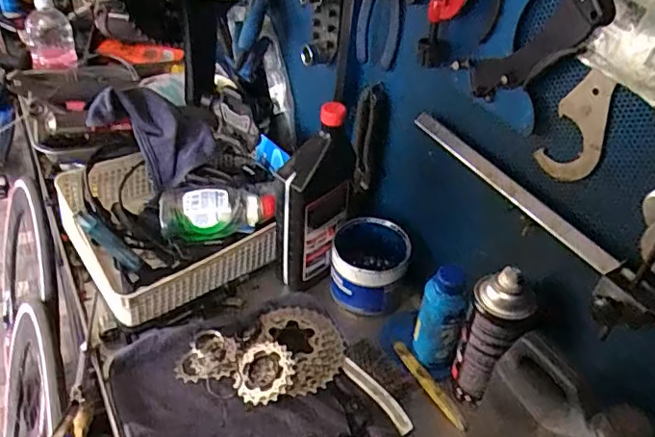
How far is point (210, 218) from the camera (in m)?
0.76
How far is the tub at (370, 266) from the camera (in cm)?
77.2
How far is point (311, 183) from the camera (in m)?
0.71
